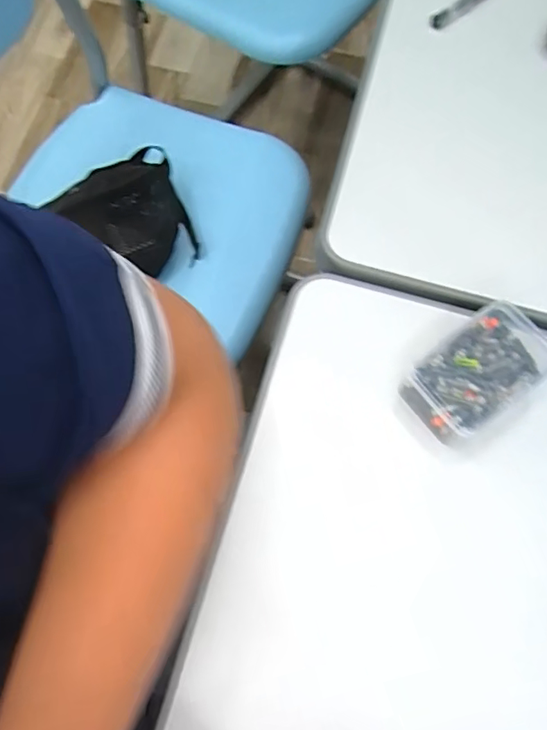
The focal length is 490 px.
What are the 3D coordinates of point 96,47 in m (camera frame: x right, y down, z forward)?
(-0.238, -0.421, 0.700)

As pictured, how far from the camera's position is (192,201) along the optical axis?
26.12 inches

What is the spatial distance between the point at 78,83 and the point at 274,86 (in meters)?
0.442

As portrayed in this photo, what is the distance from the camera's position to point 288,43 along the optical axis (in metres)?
0.774

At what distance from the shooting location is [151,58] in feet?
4.151

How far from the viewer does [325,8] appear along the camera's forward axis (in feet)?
2.740

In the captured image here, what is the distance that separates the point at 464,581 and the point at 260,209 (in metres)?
0.529

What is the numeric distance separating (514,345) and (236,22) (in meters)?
0.759

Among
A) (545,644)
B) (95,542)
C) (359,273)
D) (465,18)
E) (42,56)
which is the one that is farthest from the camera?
(42,56)

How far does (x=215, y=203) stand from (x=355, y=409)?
18.35 inches

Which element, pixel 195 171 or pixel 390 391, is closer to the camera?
pixel 390 391

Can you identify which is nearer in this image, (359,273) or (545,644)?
(545,644)

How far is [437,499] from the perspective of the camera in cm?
28.1

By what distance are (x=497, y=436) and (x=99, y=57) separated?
73.6 cm

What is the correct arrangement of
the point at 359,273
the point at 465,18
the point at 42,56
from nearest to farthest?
1. the point at 359,273
2. the point at 465,18
3. the point at 42,56

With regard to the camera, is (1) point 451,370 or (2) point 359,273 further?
(2) point 359,273

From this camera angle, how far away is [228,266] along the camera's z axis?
0.658 m

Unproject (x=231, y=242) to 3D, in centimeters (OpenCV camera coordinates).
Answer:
(-5.5, -15.7, 66.1)

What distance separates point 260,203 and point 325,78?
23.62 inches

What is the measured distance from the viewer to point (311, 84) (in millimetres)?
1084

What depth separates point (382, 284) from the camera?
1.059ft

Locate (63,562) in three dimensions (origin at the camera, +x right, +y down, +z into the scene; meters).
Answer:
(-0.083, 0.079, 0.188)

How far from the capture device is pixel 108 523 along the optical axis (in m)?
0.192
